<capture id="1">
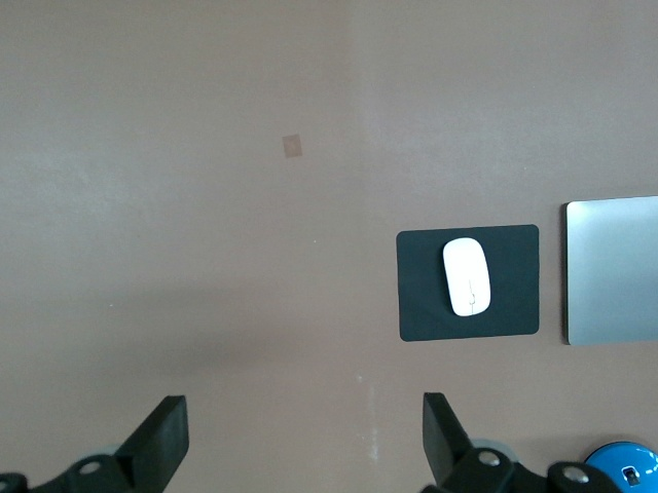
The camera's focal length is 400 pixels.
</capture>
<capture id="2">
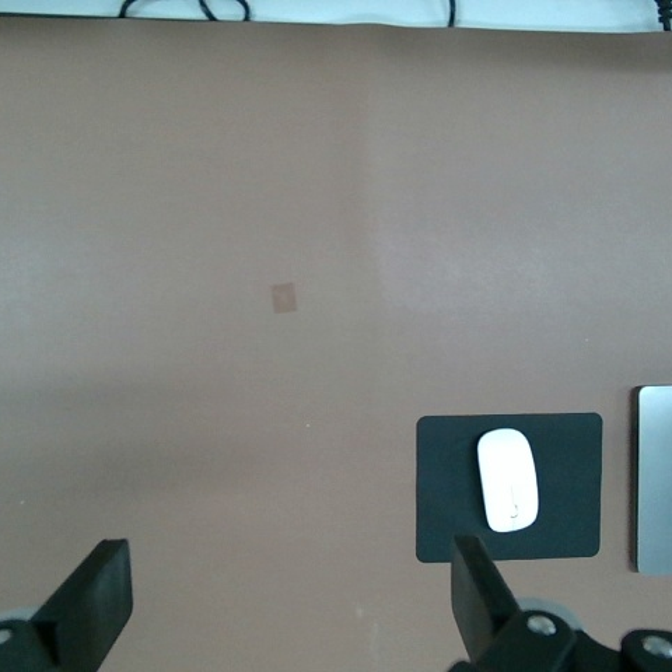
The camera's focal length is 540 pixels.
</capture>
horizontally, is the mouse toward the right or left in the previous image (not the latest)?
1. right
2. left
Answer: 1
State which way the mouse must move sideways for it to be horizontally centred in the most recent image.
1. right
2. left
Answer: 2
